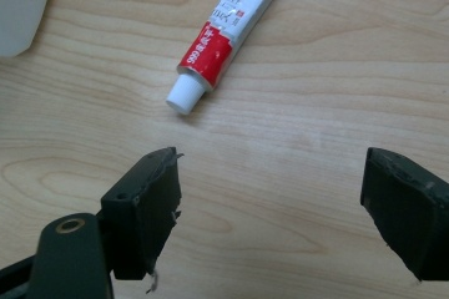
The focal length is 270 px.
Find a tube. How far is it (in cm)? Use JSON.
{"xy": [237, 14], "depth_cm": 13.7}
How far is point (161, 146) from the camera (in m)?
0.146
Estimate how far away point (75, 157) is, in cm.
14.4
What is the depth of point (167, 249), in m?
0.136
